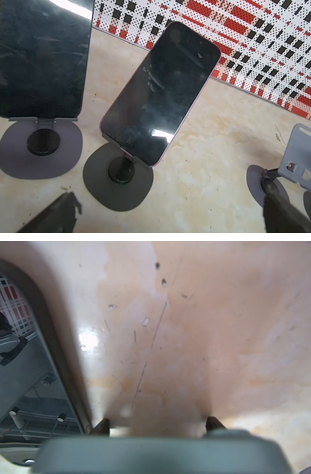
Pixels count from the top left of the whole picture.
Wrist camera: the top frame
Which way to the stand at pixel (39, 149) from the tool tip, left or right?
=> My answer: left.
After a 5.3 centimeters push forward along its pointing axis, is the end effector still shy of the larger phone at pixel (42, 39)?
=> Yes
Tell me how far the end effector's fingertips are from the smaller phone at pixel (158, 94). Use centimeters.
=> 12.9 centimeters.
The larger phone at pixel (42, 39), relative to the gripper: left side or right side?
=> It's left for the larger phone at pixel (42, 39).
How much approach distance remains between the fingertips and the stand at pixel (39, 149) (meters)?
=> 0.112 meters.
